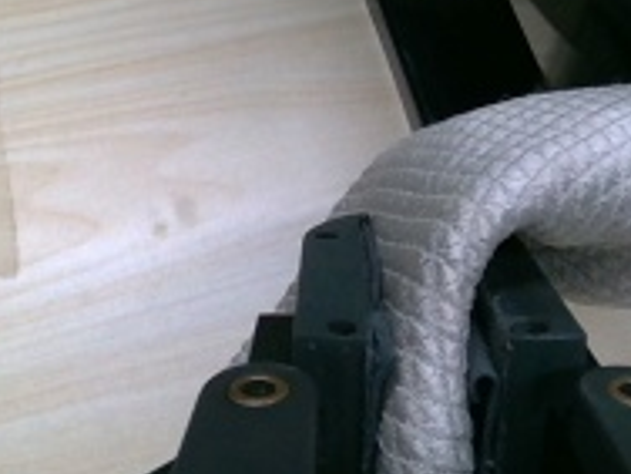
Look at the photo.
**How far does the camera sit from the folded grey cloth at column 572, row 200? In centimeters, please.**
Looks like 9.1 cm.

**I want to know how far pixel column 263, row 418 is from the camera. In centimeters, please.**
Its depth is about 6.8 cm.

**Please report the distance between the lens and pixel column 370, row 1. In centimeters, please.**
22.2 cm.

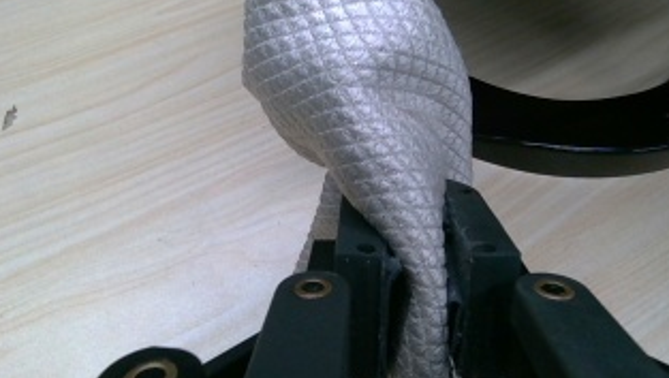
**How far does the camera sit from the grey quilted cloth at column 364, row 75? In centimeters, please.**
Looks like 8.8 cm.

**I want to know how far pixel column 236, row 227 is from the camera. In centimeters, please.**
Its depth is about 20.7 cm.

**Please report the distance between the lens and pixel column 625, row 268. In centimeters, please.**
18.8 cm.

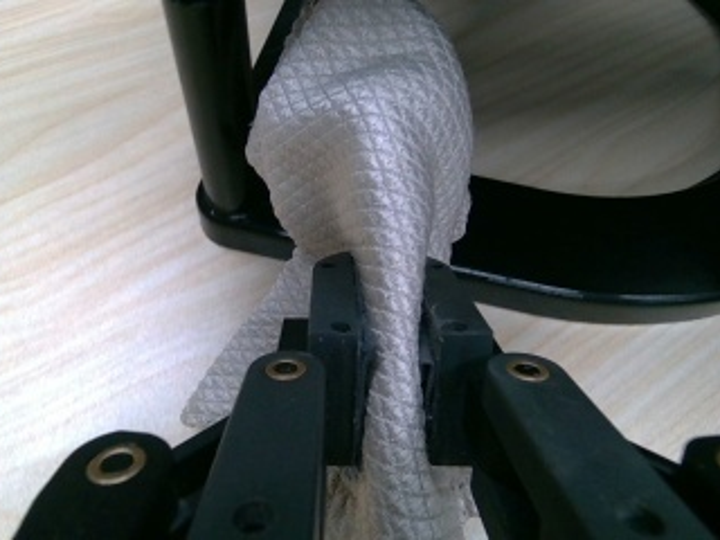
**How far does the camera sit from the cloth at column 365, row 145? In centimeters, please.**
Looks like 8.2 cm.

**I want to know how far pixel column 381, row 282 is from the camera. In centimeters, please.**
Its depth is about 8.6 cm.

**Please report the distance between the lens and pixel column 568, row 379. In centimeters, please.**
7.1 cm.

